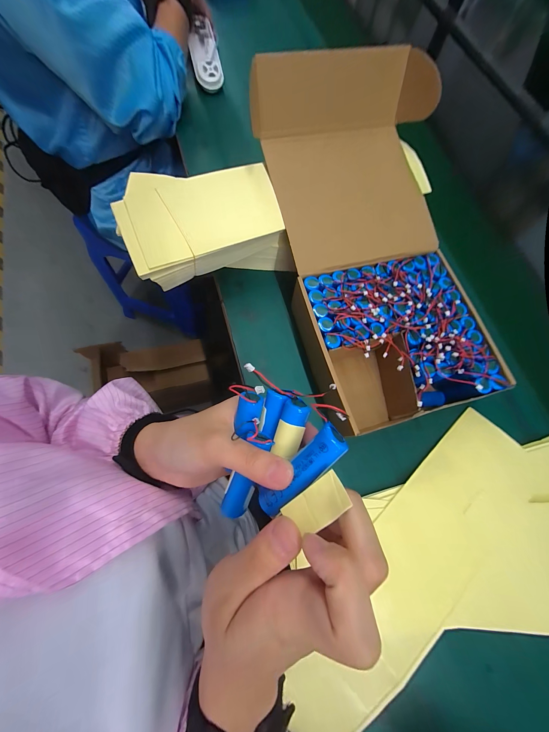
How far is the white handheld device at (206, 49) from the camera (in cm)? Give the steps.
Edges: (196, 15), (213, 93)
Real size ≈ 15.6 cm
Size in pixels = √((213 - 196)² + (93 - 15)²) = 80 px
Focal length ≈ 250 px
Distance = focal length × real size / size in pixels = 250 × 15.6 / 80 = 48.8 cm
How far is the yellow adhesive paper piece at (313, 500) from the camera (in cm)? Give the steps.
Edges: (282, 515), (335, 472)
Real size ≈ 3.7 cm
Size in pixels = √((335 - 282)² + (515 - 472)²) = 68 px
Distance = focal length × real size / size in pixels = 250 × 3.7 / 68 = 13.6 cm
